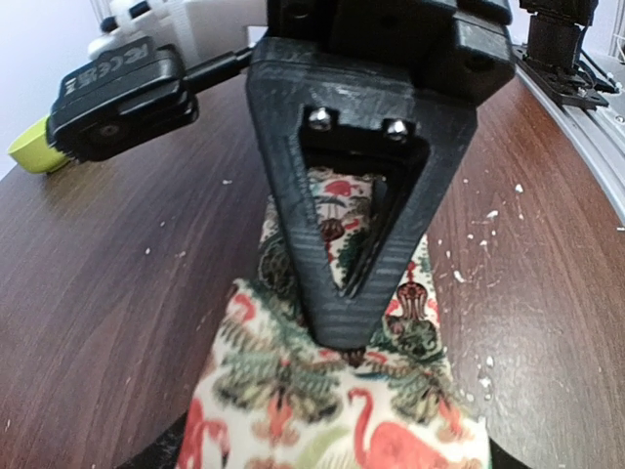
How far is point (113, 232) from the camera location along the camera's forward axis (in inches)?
7.37

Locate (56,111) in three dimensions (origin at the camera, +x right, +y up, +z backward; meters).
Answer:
(-0.085, 0.042, -0.076)

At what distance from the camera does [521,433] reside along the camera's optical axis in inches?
3.31

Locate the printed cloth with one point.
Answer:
(322,401)

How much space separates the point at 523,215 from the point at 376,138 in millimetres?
114

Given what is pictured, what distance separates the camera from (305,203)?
0.268 ft

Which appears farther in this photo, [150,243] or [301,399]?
[150,243]

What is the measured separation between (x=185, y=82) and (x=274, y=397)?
0.093 meters

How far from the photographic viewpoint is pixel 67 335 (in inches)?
5.30

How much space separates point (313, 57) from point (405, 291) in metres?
0.072

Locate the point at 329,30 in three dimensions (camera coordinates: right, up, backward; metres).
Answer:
(0.002, 0.057, -0.076)

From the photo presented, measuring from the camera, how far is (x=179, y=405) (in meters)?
0.108

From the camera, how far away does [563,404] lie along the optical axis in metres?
0.086

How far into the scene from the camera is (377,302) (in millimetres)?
84

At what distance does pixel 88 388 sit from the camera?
11.4 centimetres

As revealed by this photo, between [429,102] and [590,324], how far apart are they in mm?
113

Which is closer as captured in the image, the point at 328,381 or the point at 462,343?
the point at 328,381

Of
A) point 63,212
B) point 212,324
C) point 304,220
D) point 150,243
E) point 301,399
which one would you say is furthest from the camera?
point 63,212
